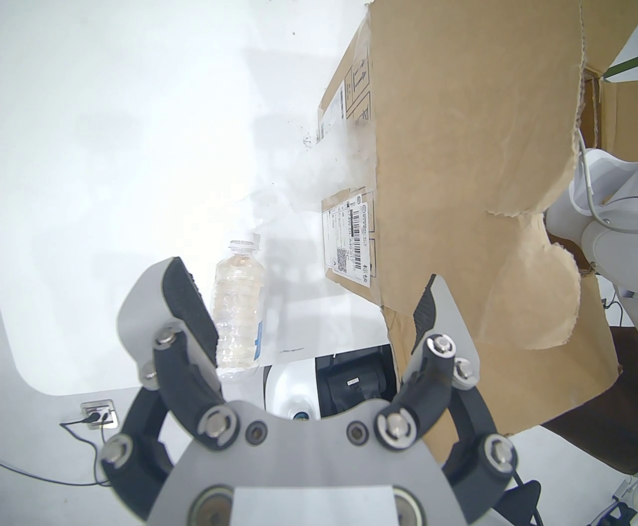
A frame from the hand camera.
Give the depth of the spot at pixel column 80, row 403 relative to the camera. In millimeters, please.
=> It's about 859 mm away.
For this image, determine the depth of the spot at pixel column 98, row 35. In millimeters, please.
=> I'd estimate 300 mm.
From this vantage point, how far off is the spot at pixel column 345, row 349, in millimeters?
=> Roughly 414 mm from the viewpoint.
Looking at this photo, what's the depth of the spot at pixel column 336, row 287, in millimeters?
=> The spot at pixel column 336, row 287 sits about 408 mm away.
What's the distance between the spot at pixel column 309, row 76 and the spot at pixel column 80, row 403, in millimeters?
=> About 1326 mm, straight-line.
What's the distance from my viewpoint to the spot at pixel column 122, row 91, in millimeters?
=> Estimated at 318 mm.
